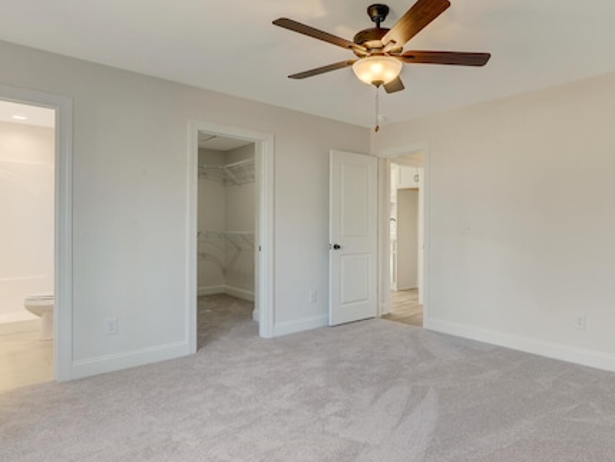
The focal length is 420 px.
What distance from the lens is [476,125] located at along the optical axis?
4.22 metres

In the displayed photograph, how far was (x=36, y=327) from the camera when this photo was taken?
17.1 feet

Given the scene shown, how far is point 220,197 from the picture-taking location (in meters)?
7.62

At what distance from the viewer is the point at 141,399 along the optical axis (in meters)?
3.06

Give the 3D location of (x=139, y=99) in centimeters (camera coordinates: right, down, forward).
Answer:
(-141, -113, 376)

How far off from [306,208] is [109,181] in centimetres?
201

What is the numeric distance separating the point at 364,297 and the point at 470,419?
2.75 metres

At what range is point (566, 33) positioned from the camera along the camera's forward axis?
2.57 metres

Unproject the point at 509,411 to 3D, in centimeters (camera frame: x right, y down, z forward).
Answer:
(133, 118, 261)

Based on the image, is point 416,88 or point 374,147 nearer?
point 416,88

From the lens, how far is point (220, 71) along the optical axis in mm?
3586

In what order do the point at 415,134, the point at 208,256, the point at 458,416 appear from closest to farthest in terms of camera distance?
1. the point at 458,416
2. the point at 415,134
3. the point at 208,256

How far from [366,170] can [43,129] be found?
3.91m

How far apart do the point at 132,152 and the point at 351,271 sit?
2.71m

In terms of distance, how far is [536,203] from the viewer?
3722 mm

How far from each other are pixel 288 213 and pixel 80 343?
224cm

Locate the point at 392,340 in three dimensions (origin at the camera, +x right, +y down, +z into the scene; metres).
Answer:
(0.90, 1.14, 4.30)

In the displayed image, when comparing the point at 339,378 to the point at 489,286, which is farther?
the point at 489,286

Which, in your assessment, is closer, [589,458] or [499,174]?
[589,458]

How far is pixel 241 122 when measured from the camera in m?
4.33

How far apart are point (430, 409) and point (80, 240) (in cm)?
293

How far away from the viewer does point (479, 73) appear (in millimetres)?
3354

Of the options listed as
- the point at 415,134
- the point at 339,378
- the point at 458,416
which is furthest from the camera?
the point at 415,134
